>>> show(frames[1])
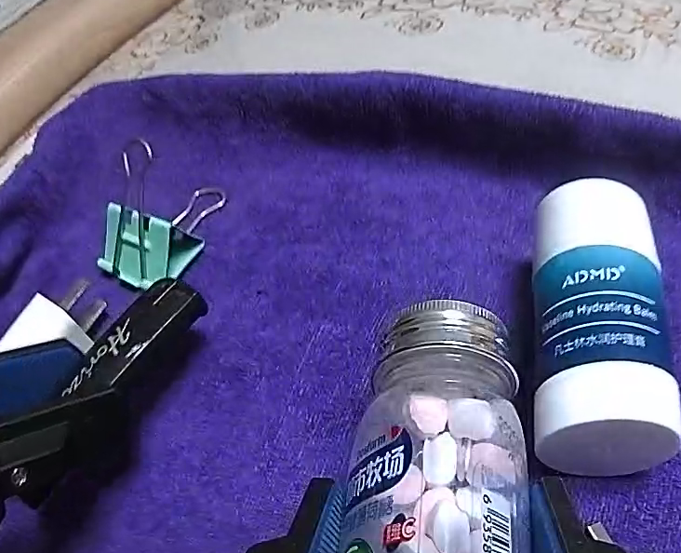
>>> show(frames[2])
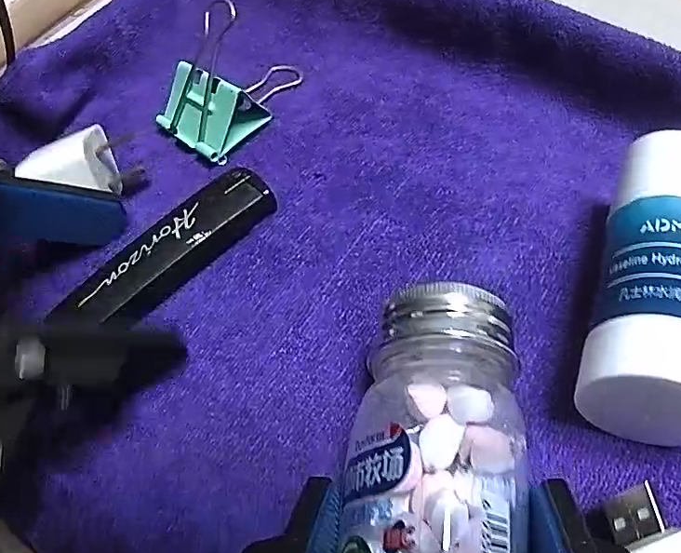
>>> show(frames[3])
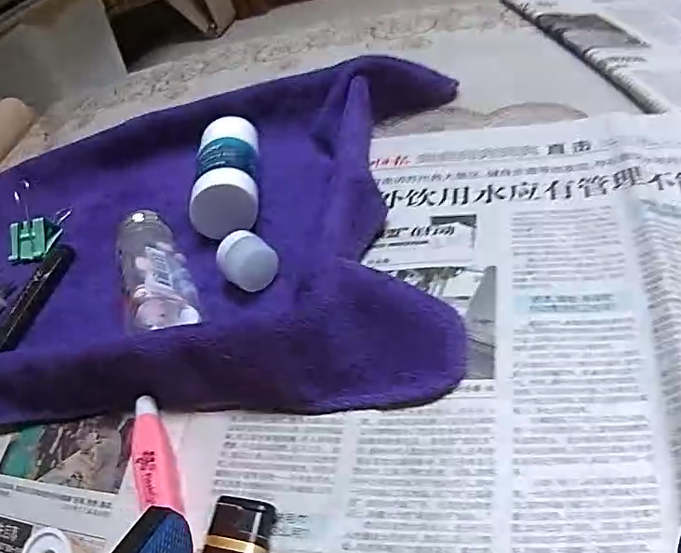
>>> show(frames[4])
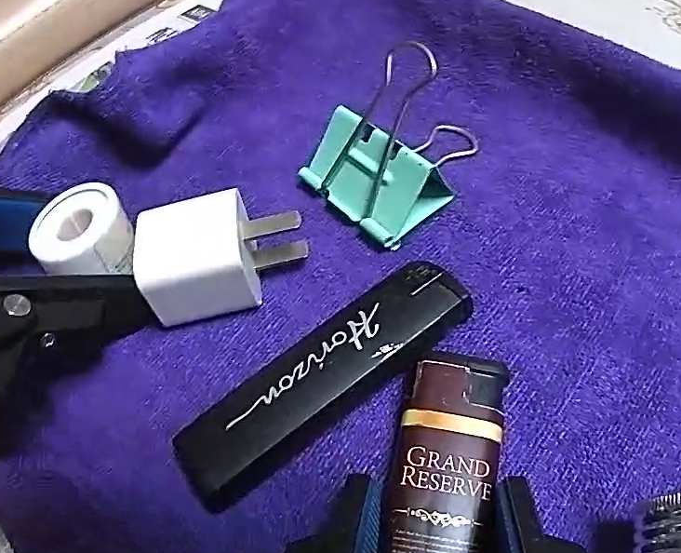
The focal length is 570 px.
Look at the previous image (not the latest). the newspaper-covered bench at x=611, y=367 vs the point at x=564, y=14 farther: the point at x=564, y=14
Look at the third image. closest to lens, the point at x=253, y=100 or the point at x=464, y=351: the point at x=464, y=351
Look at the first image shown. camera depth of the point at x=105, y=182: 0.25 m
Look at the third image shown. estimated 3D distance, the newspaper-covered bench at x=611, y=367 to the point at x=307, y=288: 0.11 m
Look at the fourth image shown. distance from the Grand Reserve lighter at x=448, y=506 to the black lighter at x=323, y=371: 0.04 m
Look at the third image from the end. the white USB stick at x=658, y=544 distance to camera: 0.09 m
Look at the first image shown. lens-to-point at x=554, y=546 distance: 0.08 m
